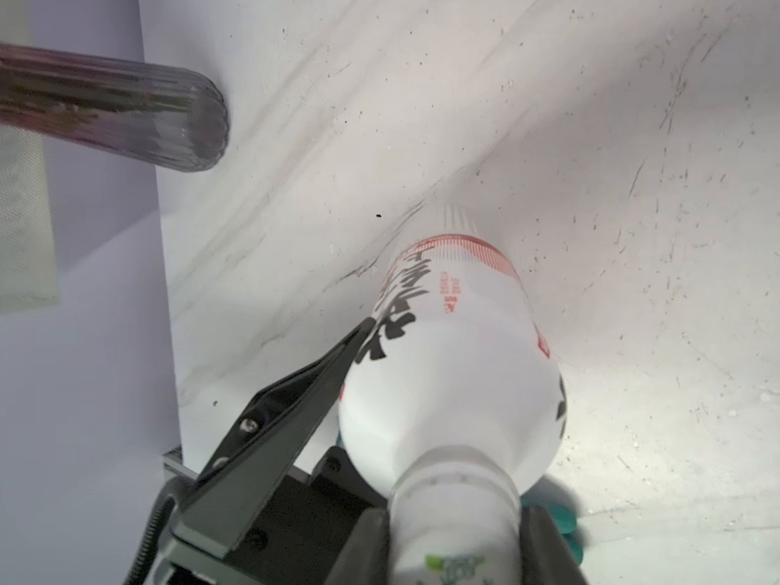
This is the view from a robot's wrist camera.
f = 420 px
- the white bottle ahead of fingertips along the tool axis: 2.8 cm
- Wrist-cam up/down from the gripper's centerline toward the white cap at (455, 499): up
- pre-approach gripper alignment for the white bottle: 0.1 cm to the left, then 1.3 cm up
